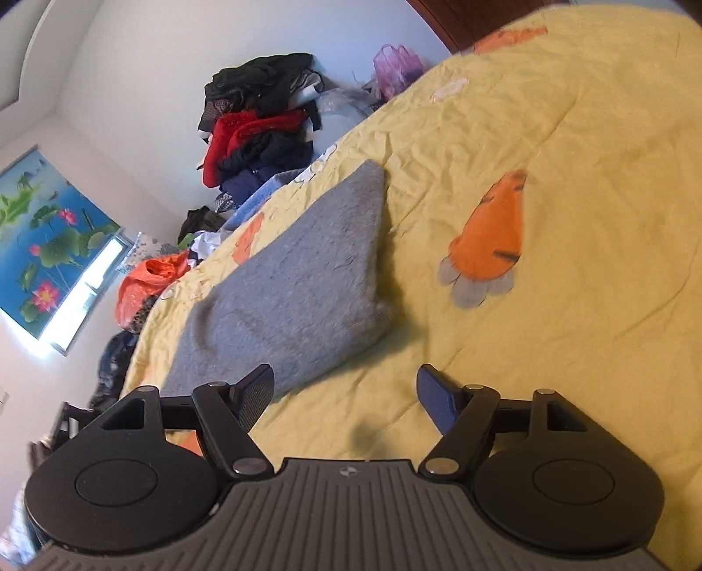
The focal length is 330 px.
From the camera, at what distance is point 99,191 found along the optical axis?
84.01 inches

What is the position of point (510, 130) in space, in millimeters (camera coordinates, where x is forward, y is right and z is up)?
(212, 128, 129)

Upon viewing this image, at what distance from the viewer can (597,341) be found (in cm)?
9.6

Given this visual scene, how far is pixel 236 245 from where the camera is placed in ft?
2.10

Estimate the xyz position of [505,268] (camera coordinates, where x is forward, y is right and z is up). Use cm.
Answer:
(15.0, 7.9, 1.3)

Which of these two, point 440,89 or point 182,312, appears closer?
point 440,89

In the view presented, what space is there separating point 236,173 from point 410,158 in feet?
5.00

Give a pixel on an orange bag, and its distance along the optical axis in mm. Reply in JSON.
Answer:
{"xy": [149, 280], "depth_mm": 953}

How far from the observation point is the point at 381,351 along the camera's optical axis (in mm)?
182

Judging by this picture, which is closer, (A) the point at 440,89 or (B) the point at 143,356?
(A) the point at 440,89

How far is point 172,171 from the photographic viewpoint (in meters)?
2.38

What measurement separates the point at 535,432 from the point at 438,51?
7.494 feet

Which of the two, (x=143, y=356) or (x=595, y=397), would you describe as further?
(x=143, y=356)

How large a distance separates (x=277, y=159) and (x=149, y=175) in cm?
171.5

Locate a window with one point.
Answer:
(75,302)

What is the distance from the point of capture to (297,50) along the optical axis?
5.564 feet

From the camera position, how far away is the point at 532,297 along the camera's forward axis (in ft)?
0.43

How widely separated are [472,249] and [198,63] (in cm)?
252.0

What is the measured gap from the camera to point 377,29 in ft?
5.12
